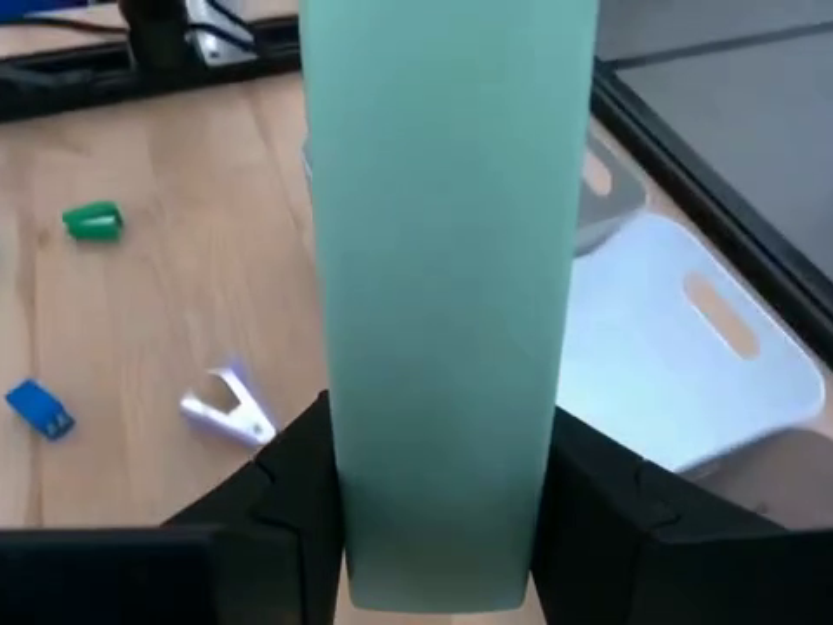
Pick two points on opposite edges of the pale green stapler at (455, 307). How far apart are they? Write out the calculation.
Physical size ≈ 3.0 cm
Opposite edges: (323, 307), (566, 307)
Size in pixels = 566 − 323 = 243 px
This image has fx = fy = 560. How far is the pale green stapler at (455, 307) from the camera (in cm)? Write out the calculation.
Distance = focal length × physical size ÷ size in pixels = 560 × 3.0 ÷ 243 = 6.9 cm
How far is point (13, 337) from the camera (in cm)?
36.0
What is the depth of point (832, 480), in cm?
25.5
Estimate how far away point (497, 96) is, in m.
0.059
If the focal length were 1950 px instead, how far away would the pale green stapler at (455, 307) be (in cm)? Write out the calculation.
Distance = focal length × physical size ÷ size in pixels = 1950 × 3.0 ÷ 243 = 24.1 cm
